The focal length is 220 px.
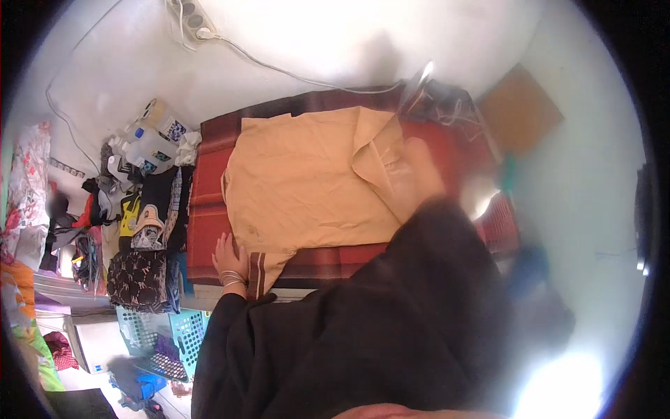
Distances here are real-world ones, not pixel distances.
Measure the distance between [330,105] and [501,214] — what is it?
61.2 centimetres

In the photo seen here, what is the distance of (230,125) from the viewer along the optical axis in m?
0.659

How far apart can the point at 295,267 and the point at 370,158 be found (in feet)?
1.121

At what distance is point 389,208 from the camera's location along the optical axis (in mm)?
522

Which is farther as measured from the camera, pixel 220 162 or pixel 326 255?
pixel 220 162

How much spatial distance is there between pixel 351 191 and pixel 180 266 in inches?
22.72

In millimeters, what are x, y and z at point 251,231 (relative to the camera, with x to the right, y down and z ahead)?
(-188, 35, 546)

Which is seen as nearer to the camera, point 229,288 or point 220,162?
point 229,288

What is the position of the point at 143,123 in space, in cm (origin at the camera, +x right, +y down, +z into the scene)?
(-59.9, -31.8, 47.6)

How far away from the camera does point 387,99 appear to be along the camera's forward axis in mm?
586

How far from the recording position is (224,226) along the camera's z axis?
573 millimetres

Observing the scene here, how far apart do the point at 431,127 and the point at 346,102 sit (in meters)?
0.273

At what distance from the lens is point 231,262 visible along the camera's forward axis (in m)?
0.522

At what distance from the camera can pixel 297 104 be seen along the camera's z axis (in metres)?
0.629

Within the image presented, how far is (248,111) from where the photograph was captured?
2.167 feet

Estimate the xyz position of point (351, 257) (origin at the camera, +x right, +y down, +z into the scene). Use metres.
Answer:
(0.069, 0.094, 0.515)

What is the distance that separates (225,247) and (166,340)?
997 millimetres

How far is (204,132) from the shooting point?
0.671 m

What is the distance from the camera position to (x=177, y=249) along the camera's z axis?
59.9 cm

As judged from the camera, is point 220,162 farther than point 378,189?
Yes

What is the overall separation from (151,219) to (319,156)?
55.2cm
